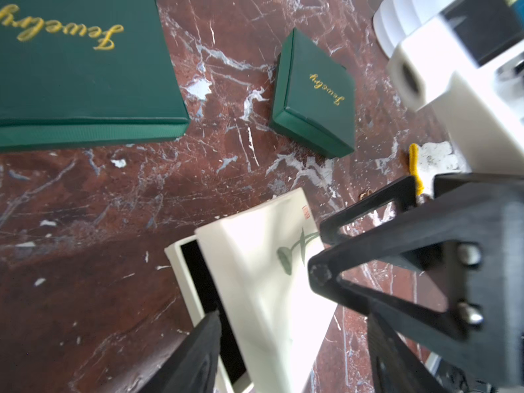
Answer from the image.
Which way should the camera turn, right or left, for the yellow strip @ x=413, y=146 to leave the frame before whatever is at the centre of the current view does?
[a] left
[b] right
a

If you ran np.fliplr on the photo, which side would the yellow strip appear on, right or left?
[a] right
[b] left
b

